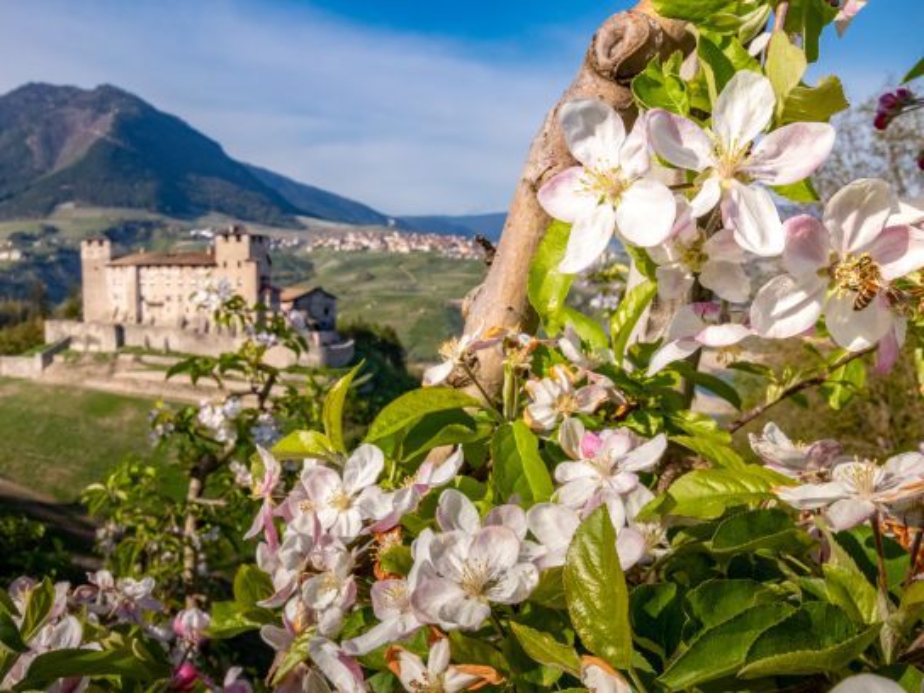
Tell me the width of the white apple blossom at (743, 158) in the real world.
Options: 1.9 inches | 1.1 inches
1.9 inches
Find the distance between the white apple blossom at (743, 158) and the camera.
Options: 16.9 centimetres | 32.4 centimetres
32.4 centimetres
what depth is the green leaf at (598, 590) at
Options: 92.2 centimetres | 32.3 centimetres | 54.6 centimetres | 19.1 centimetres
32.3 centimetres
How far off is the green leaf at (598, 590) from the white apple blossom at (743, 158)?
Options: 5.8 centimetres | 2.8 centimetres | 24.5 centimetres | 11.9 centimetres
11.9 centimetres
